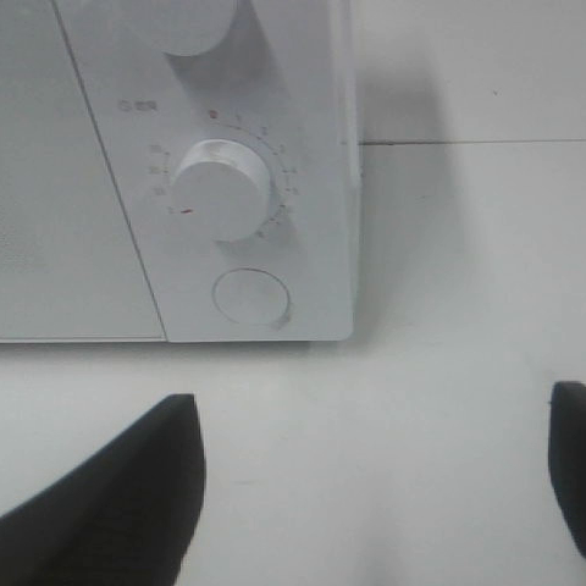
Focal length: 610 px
In order to align with the white microwave at (169, 173), should the arm translate left or right? Answer in a sentence.

For alignment with the white microwave at (169, 173), the direction of travel is left.

From the gripper's perspective, how far above or below its aim is the white microwave at (169, 173)? Answer in a sentence.

In the eye-in-hand camera, the up/down gap between the gripper's aim and the white microwave at (169, 173) is 1.0 in up.

Would the white microwave at (169, 173) remain out ahead of the end effector after it moves 10 in forward? (yes/no)

no

